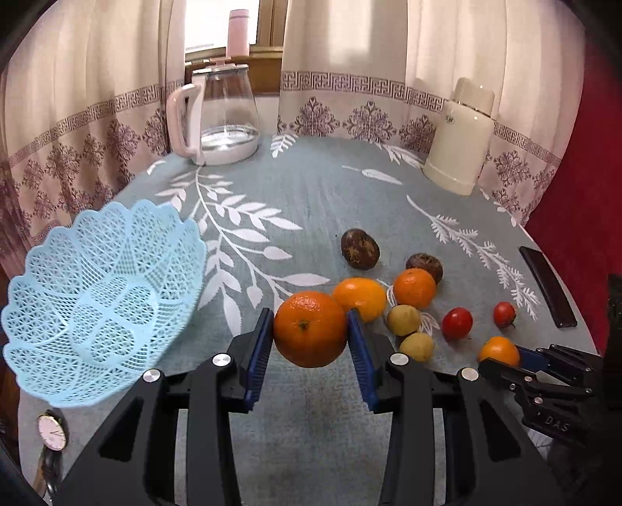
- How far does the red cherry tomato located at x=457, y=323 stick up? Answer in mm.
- 24 mm.
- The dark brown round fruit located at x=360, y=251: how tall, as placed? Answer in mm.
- 26 mm.
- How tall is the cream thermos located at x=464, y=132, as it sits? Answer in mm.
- 215 mm.
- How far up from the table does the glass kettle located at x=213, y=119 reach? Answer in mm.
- 170 mm.
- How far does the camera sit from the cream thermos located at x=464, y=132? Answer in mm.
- 344 mm.
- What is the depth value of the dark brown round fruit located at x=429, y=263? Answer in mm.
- 220 mm.
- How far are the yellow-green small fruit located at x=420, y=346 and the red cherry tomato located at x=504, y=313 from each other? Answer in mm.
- 122 mm.
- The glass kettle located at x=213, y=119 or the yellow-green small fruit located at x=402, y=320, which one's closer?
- The yellow-green small fruit.
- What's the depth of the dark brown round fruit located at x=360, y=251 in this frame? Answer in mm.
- 225 mm.
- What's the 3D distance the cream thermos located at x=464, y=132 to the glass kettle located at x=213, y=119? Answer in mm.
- 479 mm.
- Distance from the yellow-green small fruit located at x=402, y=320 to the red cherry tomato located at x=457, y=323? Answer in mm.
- 55 mm.
